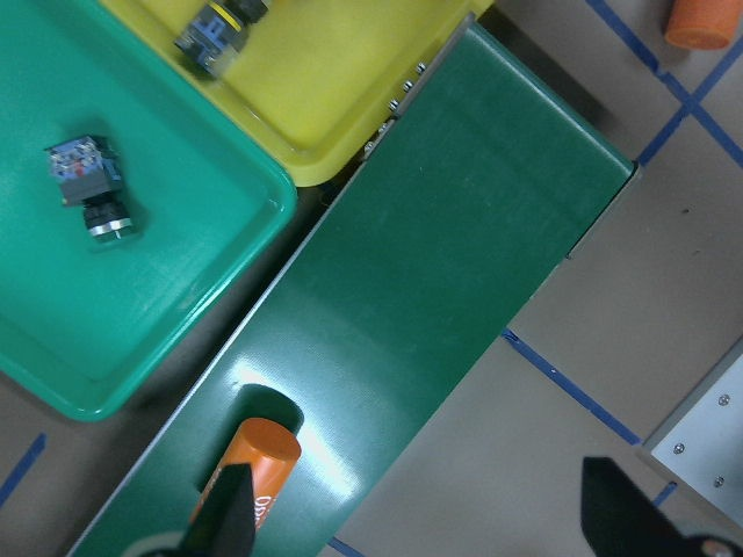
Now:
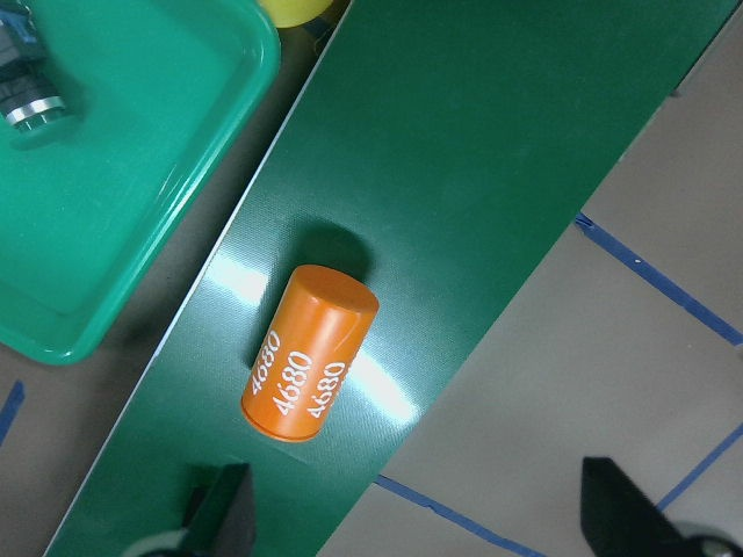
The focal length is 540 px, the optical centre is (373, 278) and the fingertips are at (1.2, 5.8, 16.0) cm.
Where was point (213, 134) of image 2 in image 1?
[237, 255]
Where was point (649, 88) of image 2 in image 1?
[546, 257]
